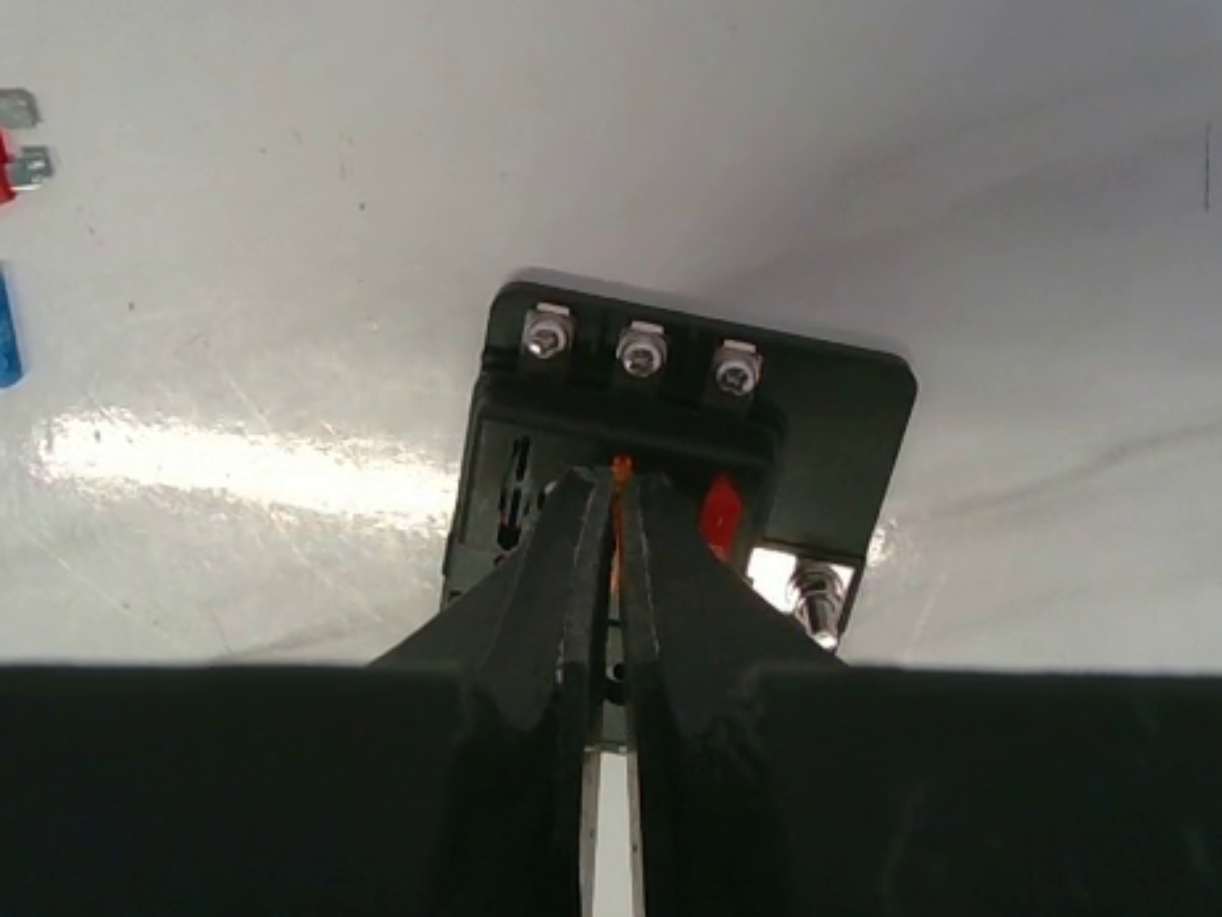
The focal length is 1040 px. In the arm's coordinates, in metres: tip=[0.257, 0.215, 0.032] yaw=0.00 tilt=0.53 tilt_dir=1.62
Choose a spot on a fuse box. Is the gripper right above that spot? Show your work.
Fuse box: pixel (838, 420)
Going straight down, the gripper lands at: (602, 443)
Offset right in the image: about 0.038 m
Offset up in the image: about 0.001 m
Image right, in the arm's axes = (cos(yaw), sin(yaw)) = (cos(0.00), sin(0.00)) = (1.000, 0.000)
Image up, in the arm's axes = (-sin(yaw), cos(yaw)) = (0.000, 1.000)
Move = offset right * image right + offset up * image up = 0.038 * (1.000, 0.000) + 0.001 * (0.000, 1.000) = (0.038, 0.001) m
Target = tip + move = (0.257, 0.215) + (0.038, 0.001) = (0.295, 0.216) m
Length of the move = sqrt(0.038^2 + 0.001^2) = 0.038 m
Lined up (within 0.02 m)? 0.038 >= 0.02, so no
